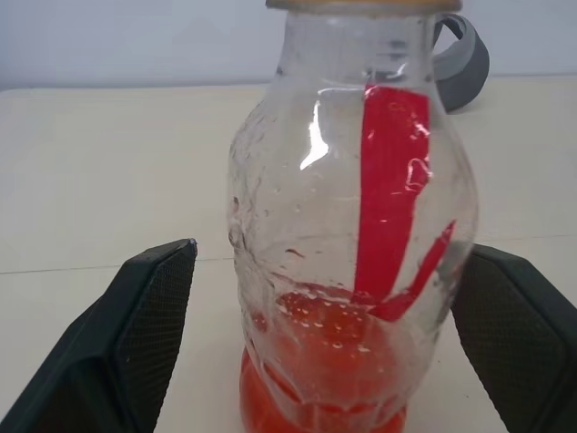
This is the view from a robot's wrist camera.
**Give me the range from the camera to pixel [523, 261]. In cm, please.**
7.7cm.

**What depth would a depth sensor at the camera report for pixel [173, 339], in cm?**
7.9cm.

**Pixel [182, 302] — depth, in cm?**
8.8cm.

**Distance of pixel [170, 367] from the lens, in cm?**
7.7cm.

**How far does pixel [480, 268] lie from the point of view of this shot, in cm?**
8.1cm.

